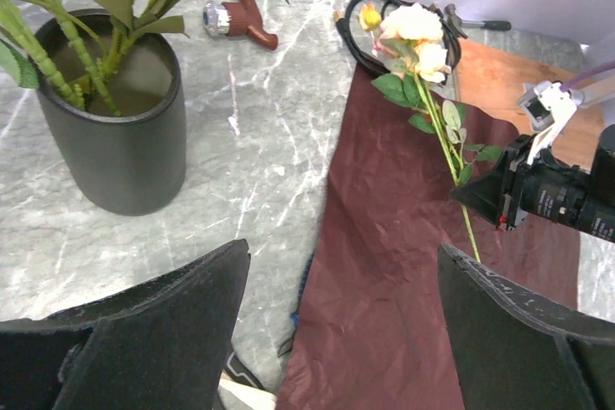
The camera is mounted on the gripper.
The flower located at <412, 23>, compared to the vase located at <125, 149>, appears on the right side in the image.
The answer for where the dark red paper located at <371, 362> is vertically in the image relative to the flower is down.
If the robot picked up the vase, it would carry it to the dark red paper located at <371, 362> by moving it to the right in the frame.
